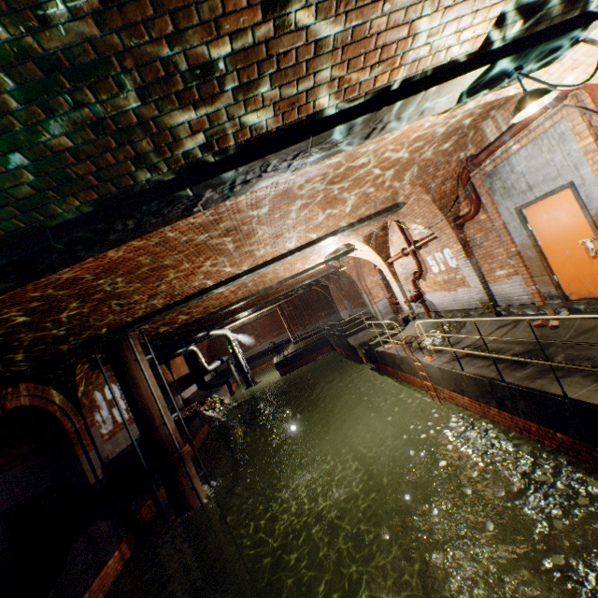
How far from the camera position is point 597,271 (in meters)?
5.40

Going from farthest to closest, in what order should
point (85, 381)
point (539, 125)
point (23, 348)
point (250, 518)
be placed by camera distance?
point (250, 518) → point (85, 381) → point (23, 348) → point (539, 125)

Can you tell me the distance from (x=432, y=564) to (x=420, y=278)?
28.9ft

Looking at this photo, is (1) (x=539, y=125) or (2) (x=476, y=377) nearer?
(1) (x=539, y=125)

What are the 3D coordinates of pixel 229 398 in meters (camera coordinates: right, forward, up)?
(-5.93, 25.47, -8.48)

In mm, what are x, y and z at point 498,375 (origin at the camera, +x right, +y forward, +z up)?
(4019, 6023, -1534)

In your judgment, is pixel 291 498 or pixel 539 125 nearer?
pixel 539 125

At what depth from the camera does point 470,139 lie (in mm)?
6664

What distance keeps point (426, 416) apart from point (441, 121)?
31.0ft

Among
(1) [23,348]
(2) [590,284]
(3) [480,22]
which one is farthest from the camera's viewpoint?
(1) [23,348]

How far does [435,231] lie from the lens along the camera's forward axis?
872 centimetres

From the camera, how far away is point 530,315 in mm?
7078

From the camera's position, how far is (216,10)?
1.78 metres

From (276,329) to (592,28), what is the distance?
115 ft

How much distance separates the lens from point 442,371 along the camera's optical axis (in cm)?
779

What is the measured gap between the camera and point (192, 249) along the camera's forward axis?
18.4 ft

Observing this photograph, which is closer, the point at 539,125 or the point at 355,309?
the point at 539,125

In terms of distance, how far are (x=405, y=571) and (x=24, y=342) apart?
11505mm

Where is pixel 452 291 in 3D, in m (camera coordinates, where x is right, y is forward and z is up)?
(5.08, 9.88, 0.23)

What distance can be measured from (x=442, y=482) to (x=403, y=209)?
9.39 metres

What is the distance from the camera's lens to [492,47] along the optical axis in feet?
9.98

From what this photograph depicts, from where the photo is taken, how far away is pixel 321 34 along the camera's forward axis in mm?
2176

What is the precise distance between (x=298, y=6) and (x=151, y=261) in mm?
4382
